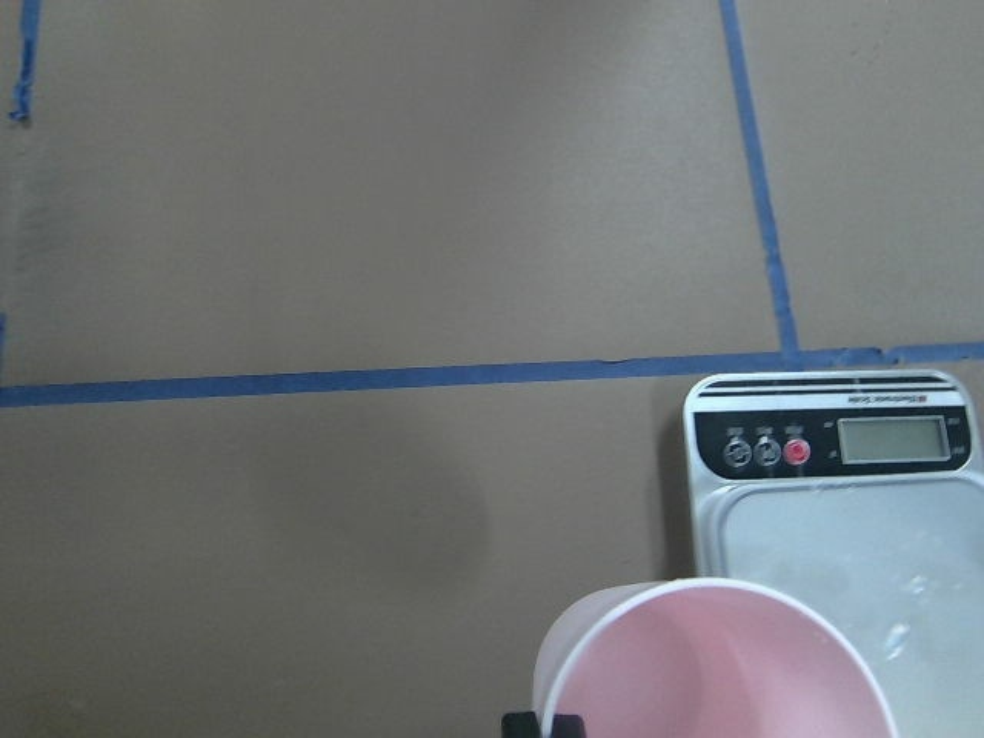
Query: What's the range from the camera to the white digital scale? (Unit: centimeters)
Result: 32.5 centimeters
